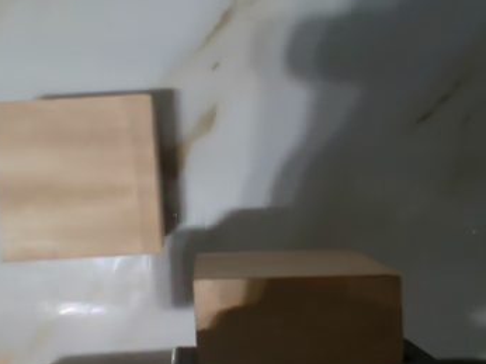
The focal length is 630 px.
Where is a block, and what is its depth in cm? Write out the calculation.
Location: (73, 145)
Edge pixels: (70, 99), (79, 256)
Size in pixels = sqrt((79 - 70)**2 + (256 - 99)**2) = 157 px
Actual size ~ 5.7 cm
Depth = focal length * actual size / size in pixels = 630 * 5.7 / 157 = 22.9 cm
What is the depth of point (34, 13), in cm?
28.1
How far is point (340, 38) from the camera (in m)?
0.28
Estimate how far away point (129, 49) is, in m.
0.28
